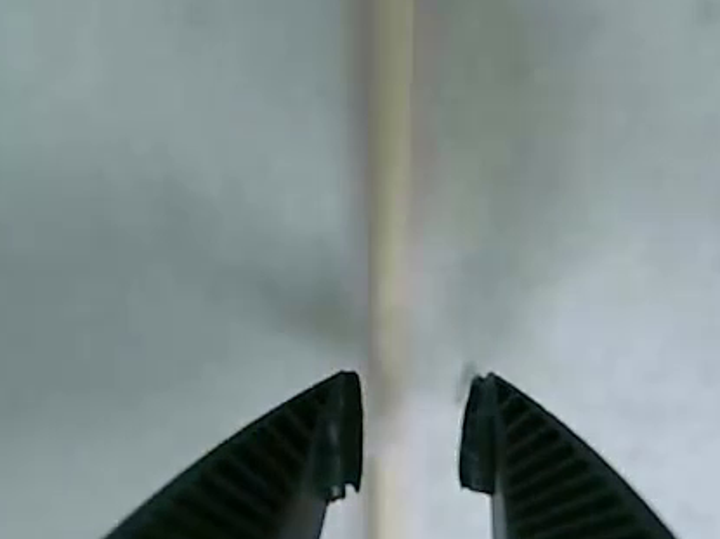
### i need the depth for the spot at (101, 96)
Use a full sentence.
The spot at (101, 96) lies at roughly 126 mm from the camera.

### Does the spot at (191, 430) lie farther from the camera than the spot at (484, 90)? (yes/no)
yes

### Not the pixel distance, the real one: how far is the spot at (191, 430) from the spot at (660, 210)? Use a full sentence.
Going straight from the spot at (191, 430) to the spot at (660, 210) covers 91 mm.

